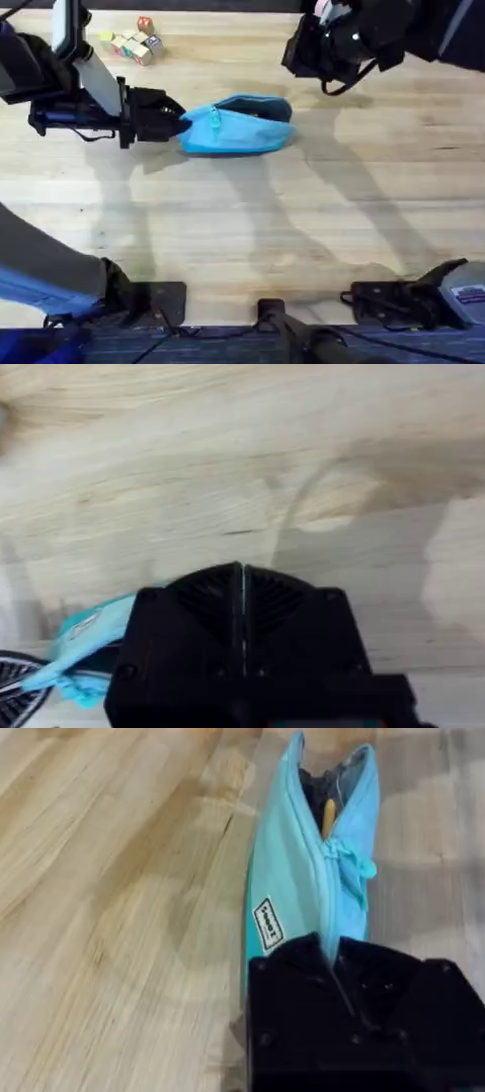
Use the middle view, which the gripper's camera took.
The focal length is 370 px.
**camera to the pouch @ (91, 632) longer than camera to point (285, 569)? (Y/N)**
N

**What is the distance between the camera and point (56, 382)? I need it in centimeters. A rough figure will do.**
39 cm

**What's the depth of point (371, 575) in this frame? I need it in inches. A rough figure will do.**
12 in

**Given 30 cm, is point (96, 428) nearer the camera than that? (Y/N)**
N

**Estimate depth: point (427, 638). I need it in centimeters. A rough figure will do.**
30 cm

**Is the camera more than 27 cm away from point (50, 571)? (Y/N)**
Y

